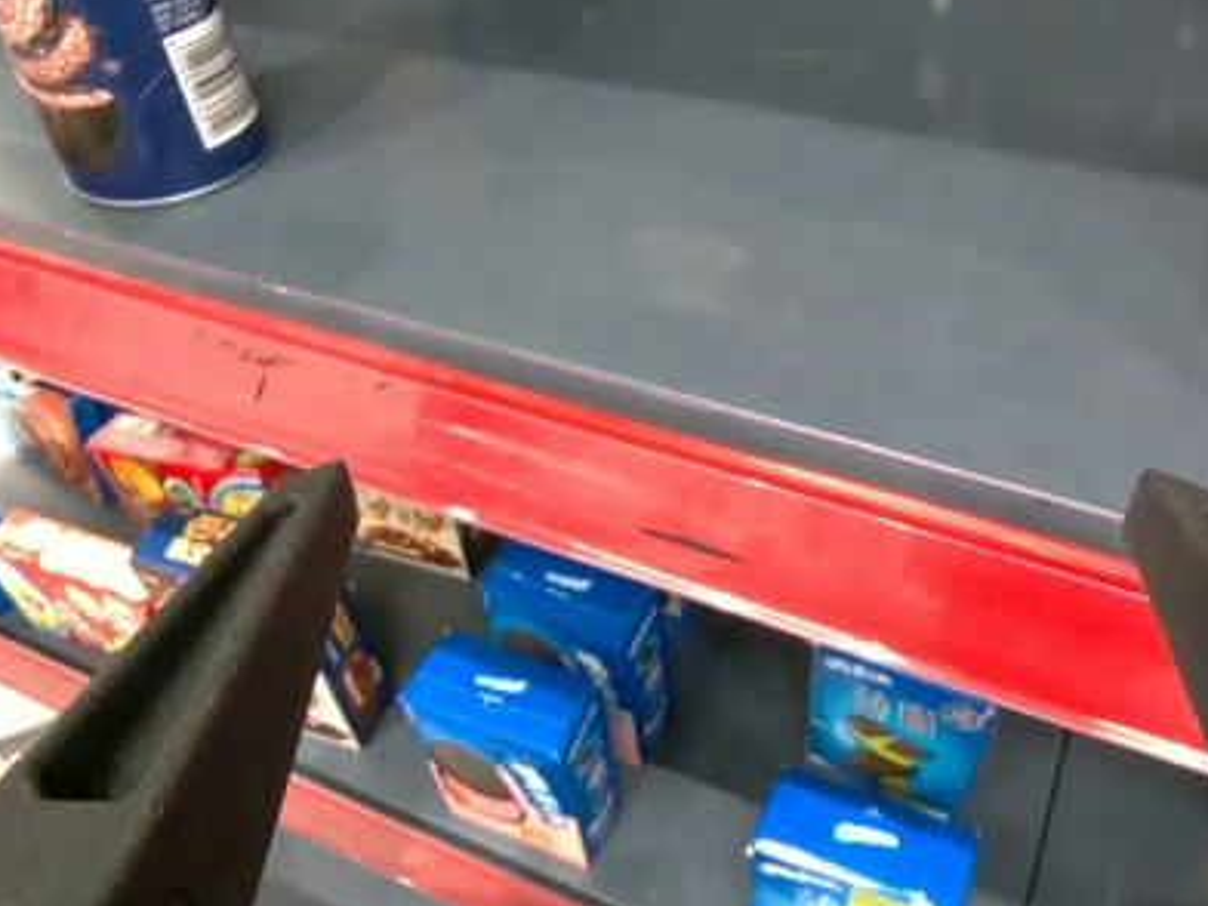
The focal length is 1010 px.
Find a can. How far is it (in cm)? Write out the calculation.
Position in the image: (115, 38)
Opposite edges: (34, 108), (227, 27)
Span in pixels = √((227 - 34)² + (108 - 27)²) = 209 px
True span ≈ 6.2 cm
Depth = focal length × true span / span in pixels = 1010 × 6.2 / 209 = 30.0 cm
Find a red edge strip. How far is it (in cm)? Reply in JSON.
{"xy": [500, 898], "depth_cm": 64.3}
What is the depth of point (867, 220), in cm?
29.6
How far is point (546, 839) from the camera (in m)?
0.61
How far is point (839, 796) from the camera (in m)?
0.49
